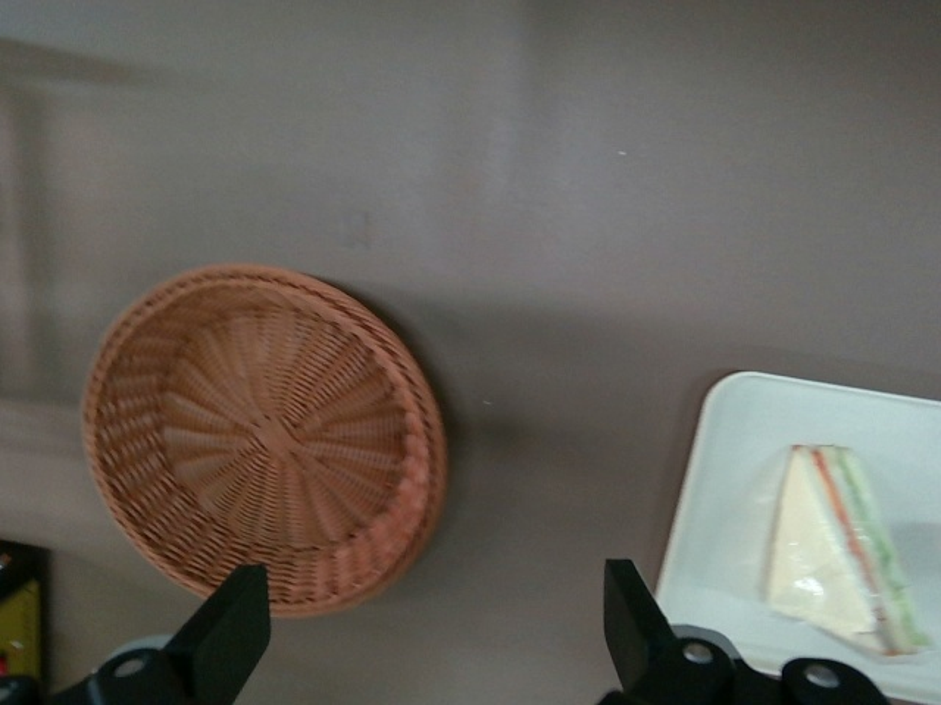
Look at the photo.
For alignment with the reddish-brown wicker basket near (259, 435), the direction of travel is left.
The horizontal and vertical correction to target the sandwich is 27.8 cm right and 12.0 cm down.
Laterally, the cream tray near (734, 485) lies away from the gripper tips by 22.9 cm right.
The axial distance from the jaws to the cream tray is 29.4 cm.
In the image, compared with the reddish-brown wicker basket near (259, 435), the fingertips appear lower.
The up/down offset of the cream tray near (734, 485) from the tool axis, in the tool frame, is 10.1 cm down.
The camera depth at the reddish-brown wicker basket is 48.3 cm.
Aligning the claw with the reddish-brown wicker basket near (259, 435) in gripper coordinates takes 16.9 cm left and 6.4 cm down.
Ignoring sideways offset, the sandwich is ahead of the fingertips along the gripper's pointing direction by 22.4 cm.
